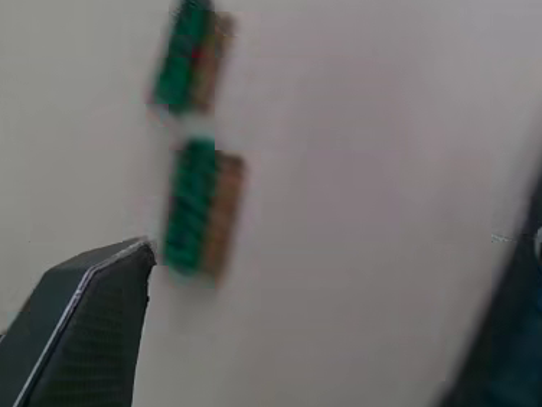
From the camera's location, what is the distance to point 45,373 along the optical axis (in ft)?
0.209

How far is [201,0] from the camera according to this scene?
0.704 ft

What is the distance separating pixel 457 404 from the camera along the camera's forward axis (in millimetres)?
157

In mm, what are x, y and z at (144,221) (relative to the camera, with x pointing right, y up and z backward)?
(-47, -7, -215)

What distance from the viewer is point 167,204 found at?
0.214 m

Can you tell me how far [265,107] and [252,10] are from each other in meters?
0.041

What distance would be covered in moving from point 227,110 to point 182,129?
0.062 ft

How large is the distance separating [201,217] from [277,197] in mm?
28

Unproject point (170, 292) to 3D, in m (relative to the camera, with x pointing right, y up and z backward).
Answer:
(-0.036, -0.032, -0.206)

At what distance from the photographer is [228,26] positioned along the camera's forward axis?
224 mm

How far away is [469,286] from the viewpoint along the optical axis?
178 millimetres

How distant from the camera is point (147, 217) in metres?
0.216

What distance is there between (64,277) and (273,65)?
0.504 ft

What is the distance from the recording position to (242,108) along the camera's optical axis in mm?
215

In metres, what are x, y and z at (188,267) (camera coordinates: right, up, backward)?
(-0.028, -0.022, -0.197)

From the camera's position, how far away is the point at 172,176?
0.216m
